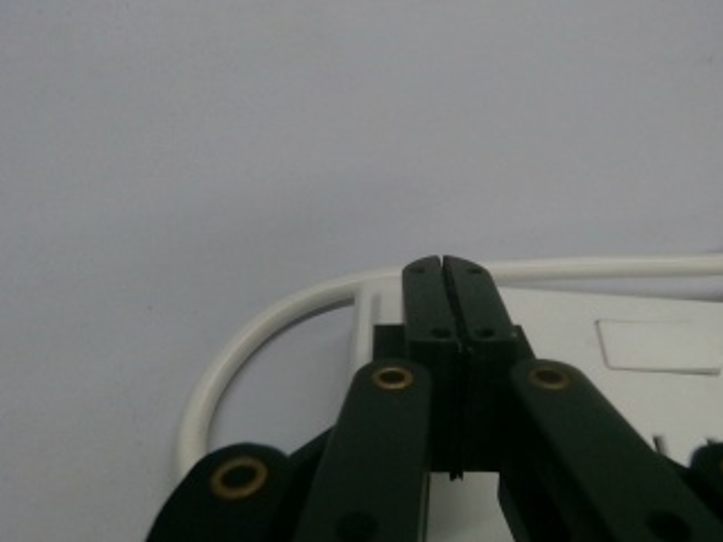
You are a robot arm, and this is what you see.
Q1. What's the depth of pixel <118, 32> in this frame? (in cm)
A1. Approximately 24 cm.

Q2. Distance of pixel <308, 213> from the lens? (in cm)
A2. Around 18 cm.

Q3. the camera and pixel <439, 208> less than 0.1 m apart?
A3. No.

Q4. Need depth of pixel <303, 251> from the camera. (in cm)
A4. About 17 cm from the camera.

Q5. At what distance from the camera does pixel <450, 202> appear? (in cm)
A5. About 18 cm.

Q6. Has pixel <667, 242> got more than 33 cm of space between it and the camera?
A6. No.

